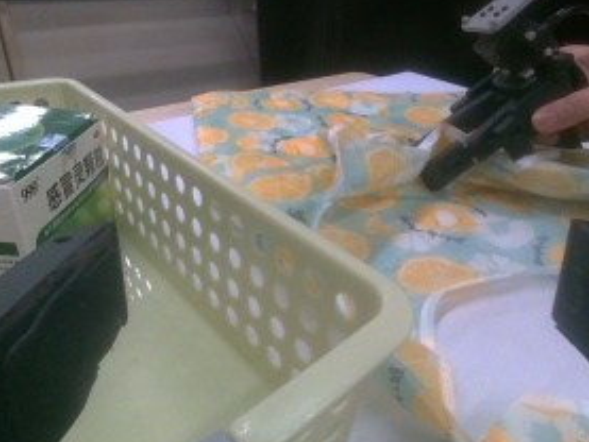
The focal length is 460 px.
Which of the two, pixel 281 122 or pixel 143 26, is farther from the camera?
pixel 143 26

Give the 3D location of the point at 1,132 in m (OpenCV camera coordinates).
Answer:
(-0.145, -0.044, 0.225)

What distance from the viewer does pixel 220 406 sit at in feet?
0.637

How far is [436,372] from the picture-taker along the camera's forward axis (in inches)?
8.16

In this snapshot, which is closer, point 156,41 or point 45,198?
point 45,198

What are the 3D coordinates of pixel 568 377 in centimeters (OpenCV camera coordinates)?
(13.1, 7.4, 22.0)

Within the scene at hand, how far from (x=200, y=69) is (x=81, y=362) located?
1.693 meters

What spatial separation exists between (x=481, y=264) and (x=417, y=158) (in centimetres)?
10.9

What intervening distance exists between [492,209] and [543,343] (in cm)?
13.5

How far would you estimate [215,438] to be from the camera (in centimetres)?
9.2

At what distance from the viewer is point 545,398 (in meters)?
0.210

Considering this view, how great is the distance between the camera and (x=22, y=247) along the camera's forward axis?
0.657 ft

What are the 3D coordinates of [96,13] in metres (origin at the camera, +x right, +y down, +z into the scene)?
(-0.590, -0.619, 1.352)

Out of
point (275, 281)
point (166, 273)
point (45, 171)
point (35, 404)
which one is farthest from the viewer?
point (166, 273)

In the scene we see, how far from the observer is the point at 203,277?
223 mm

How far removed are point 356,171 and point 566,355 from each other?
18.2 centimetres

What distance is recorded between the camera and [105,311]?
3.40 inches

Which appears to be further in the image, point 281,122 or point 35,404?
point 281,122

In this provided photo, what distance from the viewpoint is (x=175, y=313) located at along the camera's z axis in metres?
0.238

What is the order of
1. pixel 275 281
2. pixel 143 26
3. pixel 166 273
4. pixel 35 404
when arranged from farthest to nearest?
pixel 143 26
pixel 166 273
pixel 275 281
pixel 35 404

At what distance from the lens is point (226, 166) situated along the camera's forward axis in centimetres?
37.1

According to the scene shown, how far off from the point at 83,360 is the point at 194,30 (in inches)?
65.34

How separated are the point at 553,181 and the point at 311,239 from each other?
0.920ft
